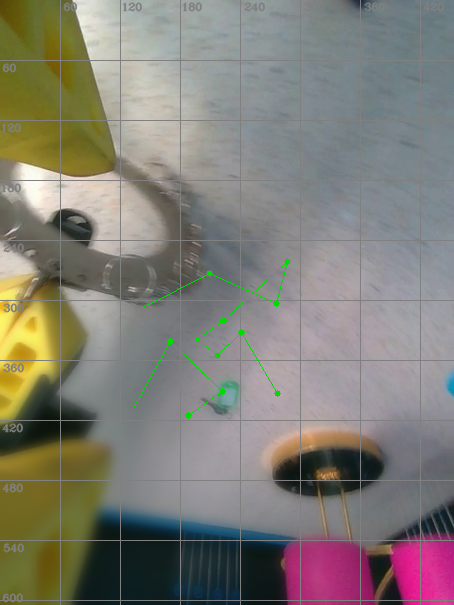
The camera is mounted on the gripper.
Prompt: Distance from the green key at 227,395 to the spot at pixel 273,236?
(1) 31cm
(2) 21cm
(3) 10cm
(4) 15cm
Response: 2

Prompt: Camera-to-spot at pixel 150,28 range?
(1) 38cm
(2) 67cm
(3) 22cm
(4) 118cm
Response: 3

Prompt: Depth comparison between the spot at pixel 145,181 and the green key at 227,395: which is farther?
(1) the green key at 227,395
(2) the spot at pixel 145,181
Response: 1

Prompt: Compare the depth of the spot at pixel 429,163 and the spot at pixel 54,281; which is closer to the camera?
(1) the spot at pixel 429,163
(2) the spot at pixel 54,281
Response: 2

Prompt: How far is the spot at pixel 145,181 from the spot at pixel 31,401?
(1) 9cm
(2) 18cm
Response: 2

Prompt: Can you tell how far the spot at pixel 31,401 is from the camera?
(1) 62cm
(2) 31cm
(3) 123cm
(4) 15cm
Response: 4

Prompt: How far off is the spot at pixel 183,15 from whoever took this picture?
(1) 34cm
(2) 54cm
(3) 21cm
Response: 3

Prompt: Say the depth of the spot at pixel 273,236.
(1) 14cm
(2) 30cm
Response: 2

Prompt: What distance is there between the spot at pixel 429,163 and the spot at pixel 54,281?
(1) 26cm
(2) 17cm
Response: 1

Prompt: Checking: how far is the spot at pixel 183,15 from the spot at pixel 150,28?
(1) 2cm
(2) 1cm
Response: 1

